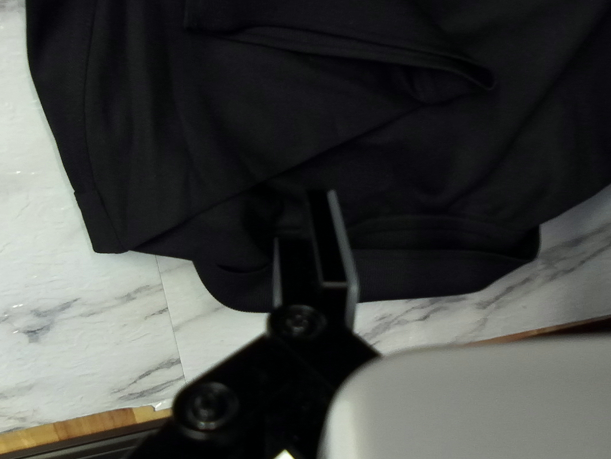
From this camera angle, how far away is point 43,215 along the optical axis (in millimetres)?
313

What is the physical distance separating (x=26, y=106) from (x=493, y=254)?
25.9 cm

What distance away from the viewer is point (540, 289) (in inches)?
15.97

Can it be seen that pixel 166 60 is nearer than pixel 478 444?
No

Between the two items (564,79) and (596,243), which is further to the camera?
(596,243)

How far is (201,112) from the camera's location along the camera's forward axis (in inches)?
10.97

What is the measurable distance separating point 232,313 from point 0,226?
0.140m

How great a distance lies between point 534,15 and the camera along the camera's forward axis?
1.031 feet

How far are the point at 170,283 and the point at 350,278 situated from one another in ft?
0.817

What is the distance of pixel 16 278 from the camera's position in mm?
325

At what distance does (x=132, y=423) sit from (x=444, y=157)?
0.253 m

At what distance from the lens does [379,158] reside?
329mm

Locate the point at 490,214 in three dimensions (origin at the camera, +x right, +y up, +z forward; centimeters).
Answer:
(10.3, 0.9, 35.2)

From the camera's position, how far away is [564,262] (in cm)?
40.0

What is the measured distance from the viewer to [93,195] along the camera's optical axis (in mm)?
296

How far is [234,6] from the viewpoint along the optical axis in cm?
27.8

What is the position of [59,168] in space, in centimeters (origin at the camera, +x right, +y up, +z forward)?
(-12.8, 3.2, 30.5)

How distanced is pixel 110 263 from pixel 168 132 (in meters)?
0.097

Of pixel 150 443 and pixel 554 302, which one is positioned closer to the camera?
pixel 150 443

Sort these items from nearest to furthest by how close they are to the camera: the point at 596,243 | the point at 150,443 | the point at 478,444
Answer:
the point at 478,444 < the point at 150,443 < the point at 596,243

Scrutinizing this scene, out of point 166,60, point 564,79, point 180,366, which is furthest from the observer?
point 180,366

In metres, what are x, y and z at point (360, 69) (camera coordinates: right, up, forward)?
(0.027, 0.080, 0.303)
